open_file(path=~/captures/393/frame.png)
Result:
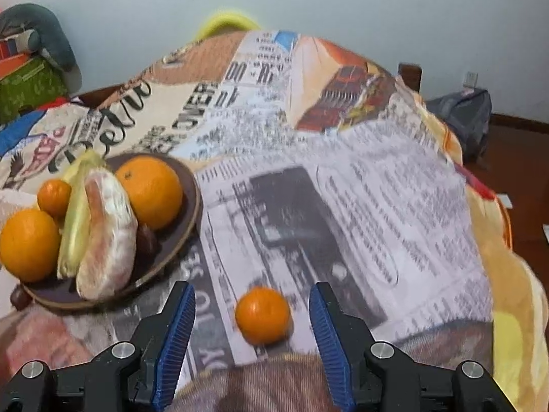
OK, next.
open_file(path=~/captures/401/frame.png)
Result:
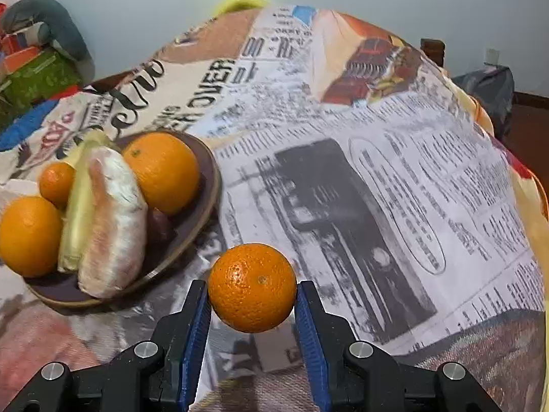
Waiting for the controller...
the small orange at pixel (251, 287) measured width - 33 mm
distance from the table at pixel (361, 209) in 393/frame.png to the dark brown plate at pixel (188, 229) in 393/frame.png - 148 mm
